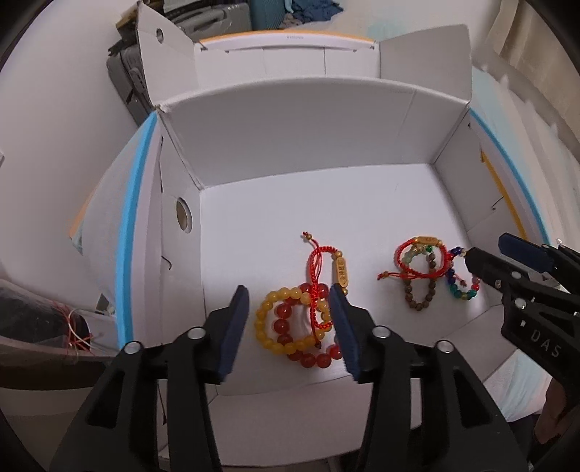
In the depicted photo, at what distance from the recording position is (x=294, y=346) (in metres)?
0.169

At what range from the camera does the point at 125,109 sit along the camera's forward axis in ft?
1.663

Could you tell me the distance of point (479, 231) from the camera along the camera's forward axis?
203 mm

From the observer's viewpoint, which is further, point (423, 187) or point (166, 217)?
point (423, 187)

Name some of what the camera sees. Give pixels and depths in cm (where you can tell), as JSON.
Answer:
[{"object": "red bead bracelet", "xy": [312, 358]}, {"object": "white cardboard box", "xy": [290, 138], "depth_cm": 20.4}, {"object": "yellow bead bracelet", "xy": [268, 312]}, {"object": "gold charm", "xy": [341, 271], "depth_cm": 19.8}]

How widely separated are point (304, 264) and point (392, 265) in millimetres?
92

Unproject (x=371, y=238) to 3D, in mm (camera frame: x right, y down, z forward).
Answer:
(87, 0, 222)

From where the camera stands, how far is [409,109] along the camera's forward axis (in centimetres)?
18.0

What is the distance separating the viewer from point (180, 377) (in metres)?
0.054

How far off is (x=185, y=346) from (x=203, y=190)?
8.17 inches

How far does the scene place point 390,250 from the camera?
0.217m

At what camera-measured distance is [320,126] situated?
0.642 feet

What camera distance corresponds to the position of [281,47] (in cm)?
28.1

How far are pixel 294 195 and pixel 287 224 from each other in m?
0.036

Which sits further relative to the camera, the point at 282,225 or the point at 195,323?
the point at 282,225

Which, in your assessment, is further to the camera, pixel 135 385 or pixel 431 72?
pixel 431 72

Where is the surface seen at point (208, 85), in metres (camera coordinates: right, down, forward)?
(-0.137, -0.261, 0.300)

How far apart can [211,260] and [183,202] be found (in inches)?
2.47
